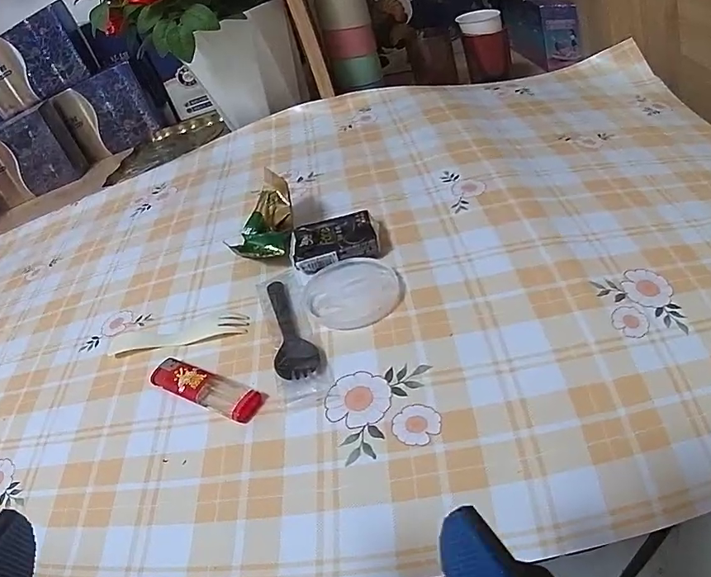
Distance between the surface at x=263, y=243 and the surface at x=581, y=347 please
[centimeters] Roughly 24.7 cm.
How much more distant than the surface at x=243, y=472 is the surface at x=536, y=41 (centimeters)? Roughly 45.8 cm.
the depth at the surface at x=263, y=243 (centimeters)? Roughly 39.9 cm.
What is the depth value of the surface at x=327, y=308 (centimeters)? Roughly 34.5 cm.
